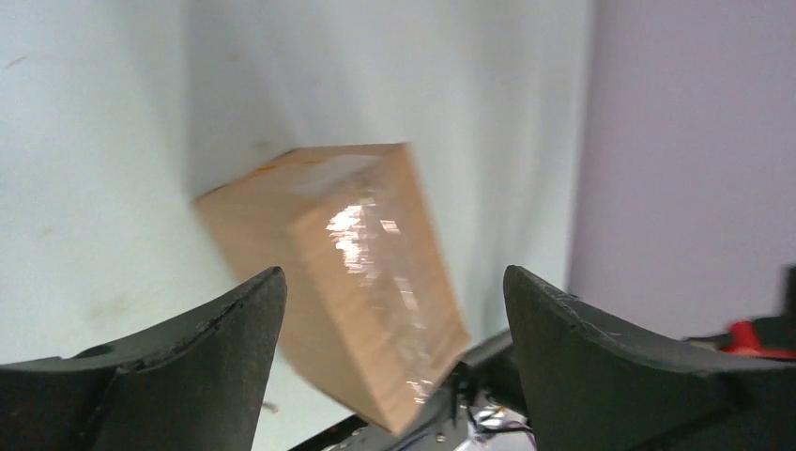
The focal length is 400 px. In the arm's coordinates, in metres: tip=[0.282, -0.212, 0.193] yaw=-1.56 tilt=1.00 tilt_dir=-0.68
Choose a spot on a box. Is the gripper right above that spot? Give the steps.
Box: at (322, 216)
Where the gripper would land: (288, 242)
Error right in the image ≈ 0.015 m
Error up in the image ≈ 0.013 m
Image right, in the arm's axes = (cos(yaw), sin(yaw)) = (cos(-1.56), sin(-1.56)) = (0.011, -1.000)
Image up, in the arm's axes = (-sin(yaw), cos(yaw)) = (1.000, 0.011)
Move = error right × image right + error up × image up = 0.015 × (0.011, -1.000) + 0.013 × (1.000, 0.011) = (0.013, -0.015) m
Target = tip + move = (0.282, -0.212) + (0.013, -0.015) = (0.295, -0.227) m
Distance to move = √(0.013² + (-0.015)²) = 0.01985 m
Lined up (within 0.02 m)? 0.01985 < 0.02, so yes
